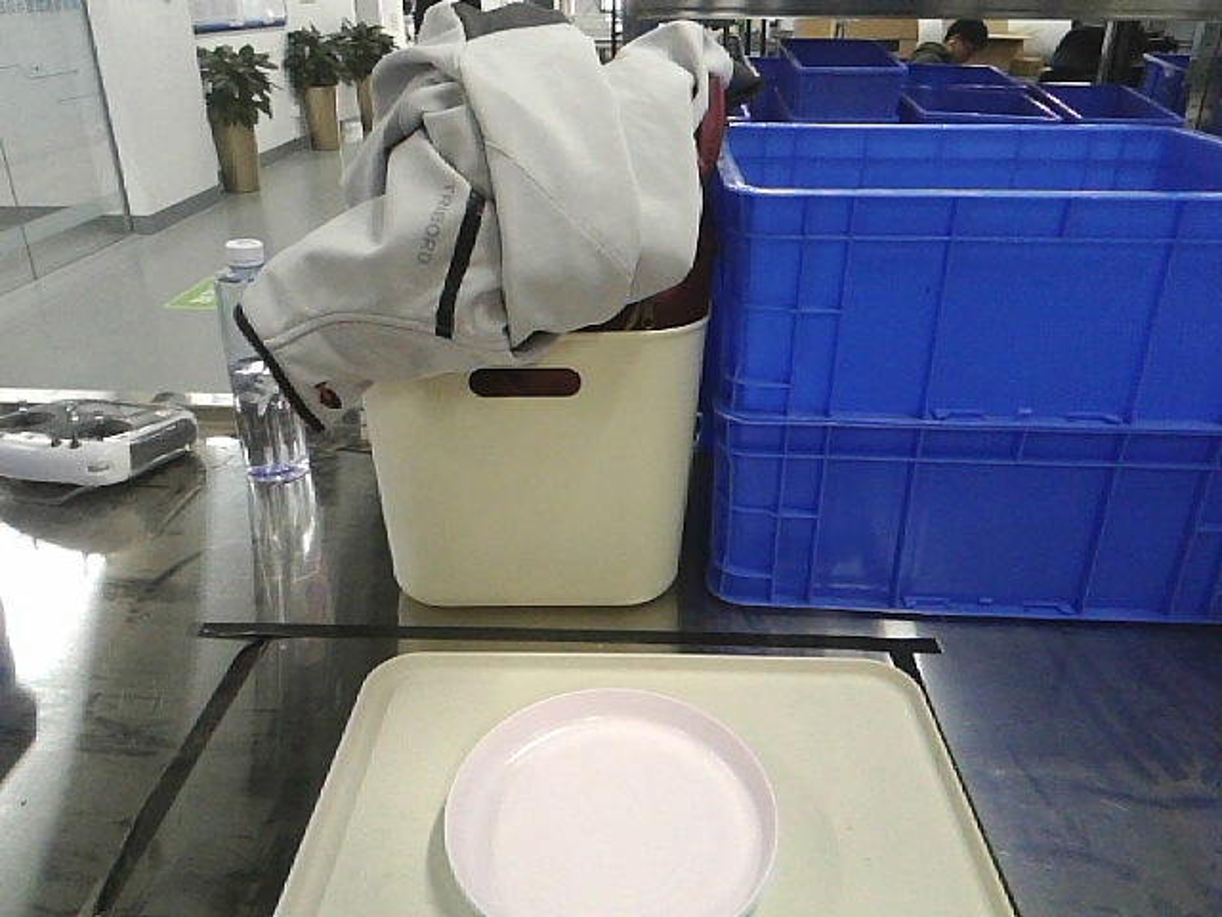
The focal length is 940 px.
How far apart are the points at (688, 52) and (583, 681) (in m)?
0.455
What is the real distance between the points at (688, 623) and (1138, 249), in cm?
40.3
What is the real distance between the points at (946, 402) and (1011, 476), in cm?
8.1
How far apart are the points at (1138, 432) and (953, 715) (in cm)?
23.5
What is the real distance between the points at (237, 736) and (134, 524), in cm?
34.0
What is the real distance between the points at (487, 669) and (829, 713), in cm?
23.7
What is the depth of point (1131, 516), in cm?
68.6
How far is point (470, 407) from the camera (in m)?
0.650
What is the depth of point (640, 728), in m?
0.602
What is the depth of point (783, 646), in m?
0.694
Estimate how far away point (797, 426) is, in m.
0.663
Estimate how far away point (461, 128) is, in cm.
52.2
